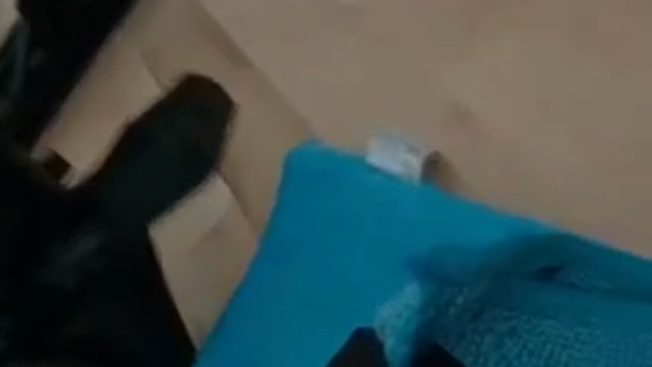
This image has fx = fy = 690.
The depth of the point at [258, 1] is 32.0cm.
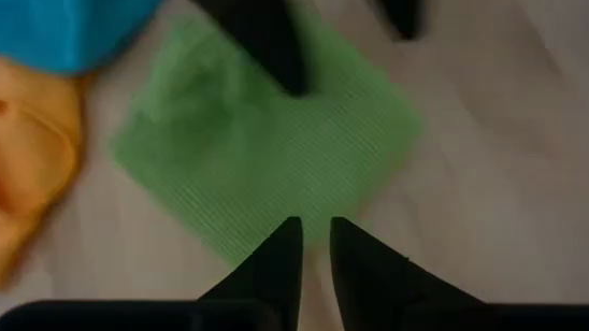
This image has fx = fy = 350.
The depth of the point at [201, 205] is 17.4cm.
